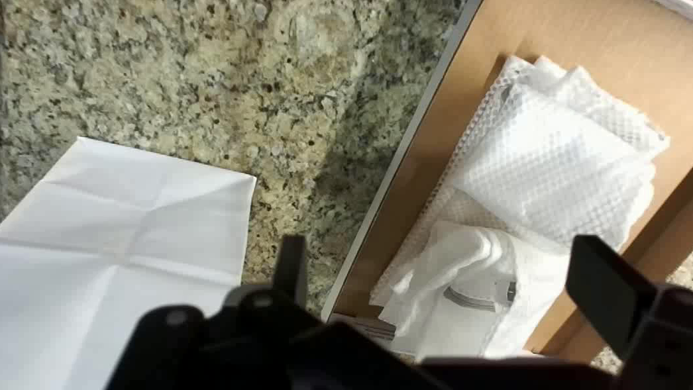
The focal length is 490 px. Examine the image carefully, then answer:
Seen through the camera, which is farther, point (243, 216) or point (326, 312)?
point (326, 312)

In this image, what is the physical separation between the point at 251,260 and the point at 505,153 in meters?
0.258

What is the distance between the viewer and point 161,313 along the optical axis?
0.106 metres

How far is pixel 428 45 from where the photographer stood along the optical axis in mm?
393

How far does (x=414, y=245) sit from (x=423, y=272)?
3.4cm

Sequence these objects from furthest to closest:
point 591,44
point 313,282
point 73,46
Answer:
point 313,282 → point 591,44 → point 73,46

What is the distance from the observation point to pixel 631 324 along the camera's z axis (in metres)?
0.126

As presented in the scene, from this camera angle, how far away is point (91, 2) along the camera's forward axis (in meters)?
0.351

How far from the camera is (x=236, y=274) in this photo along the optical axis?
314mm

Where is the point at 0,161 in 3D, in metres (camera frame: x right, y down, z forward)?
(-0.285, -0.027, 0.403)

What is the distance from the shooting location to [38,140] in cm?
39.5

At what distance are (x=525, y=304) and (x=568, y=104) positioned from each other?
16.8cm

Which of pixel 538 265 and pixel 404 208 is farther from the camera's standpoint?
pixel 404 208

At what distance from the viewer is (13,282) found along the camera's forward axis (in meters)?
0.242

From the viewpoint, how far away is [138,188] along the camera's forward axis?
0.367 metres

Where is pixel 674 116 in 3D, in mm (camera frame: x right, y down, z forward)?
(304, -72, 450)

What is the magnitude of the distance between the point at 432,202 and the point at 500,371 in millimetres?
355

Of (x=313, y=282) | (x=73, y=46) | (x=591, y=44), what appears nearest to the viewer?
(x=73, y=46)

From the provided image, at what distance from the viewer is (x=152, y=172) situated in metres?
0.396

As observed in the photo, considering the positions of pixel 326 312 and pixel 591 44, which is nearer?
pixel 591 44

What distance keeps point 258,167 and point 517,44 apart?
0.241 m

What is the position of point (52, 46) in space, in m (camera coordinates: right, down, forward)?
(-0.216, -0.110, 0.362)

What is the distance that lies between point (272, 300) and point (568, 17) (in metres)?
0.380
